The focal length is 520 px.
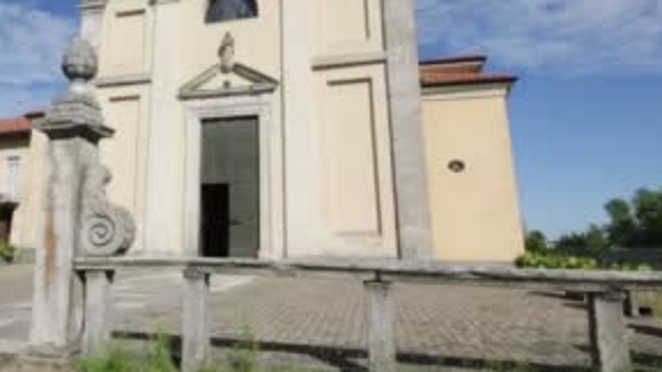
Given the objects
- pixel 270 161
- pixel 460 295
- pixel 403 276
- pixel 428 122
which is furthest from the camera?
pixel 428 122

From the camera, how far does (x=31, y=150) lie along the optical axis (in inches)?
777

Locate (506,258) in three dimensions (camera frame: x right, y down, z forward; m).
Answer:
(4.33, 1.76, 15.26)

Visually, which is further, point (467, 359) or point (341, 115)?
point (341, 115)

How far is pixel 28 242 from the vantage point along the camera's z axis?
16985 millimetres

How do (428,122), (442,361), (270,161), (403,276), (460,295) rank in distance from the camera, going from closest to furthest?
1. (403,276)
2. (442,361)
3. (460,295)
4. (270,161)
5. (428,122)

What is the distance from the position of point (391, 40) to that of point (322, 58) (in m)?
1.73

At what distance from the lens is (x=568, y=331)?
6.56 m

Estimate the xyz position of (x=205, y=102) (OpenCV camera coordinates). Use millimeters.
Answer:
(-3409, -2279, 13511)

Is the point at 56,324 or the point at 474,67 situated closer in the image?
the point at 56,324

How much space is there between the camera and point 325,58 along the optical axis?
13.4m

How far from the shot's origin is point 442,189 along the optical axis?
15797 millimetres

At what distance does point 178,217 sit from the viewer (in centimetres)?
1320

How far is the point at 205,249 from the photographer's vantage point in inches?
550

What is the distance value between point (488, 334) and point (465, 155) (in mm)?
10363

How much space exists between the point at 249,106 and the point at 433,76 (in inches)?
267

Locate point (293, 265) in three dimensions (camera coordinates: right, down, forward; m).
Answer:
(-0.33, 0.60, 4.17)

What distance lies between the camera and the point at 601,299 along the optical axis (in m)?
3.91

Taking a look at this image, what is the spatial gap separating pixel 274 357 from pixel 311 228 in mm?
8358

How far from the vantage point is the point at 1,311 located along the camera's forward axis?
6.25 m

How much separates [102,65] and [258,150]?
5.38 m

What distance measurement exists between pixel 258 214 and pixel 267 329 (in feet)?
24.5

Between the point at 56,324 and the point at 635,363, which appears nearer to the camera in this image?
the point at 56,324
